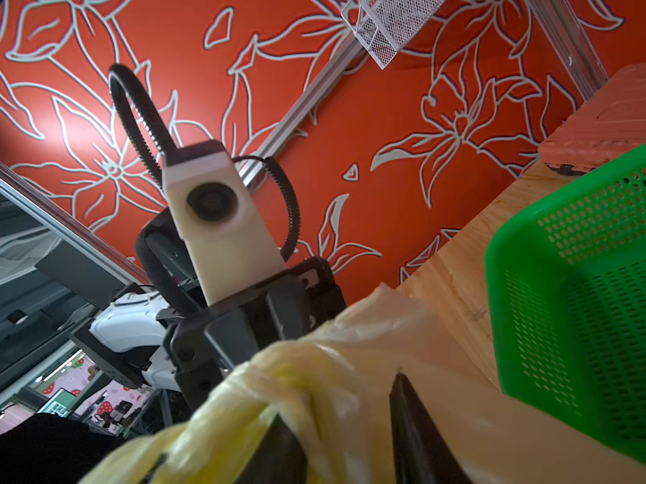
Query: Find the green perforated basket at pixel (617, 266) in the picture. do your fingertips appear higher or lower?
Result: lower
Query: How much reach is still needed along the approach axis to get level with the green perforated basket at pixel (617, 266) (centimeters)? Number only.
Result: 20.9
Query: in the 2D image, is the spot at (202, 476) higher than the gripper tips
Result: no
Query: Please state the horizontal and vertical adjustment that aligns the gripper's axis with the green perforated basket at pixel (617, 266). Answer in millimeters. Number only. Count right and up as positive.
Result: (309, -84)
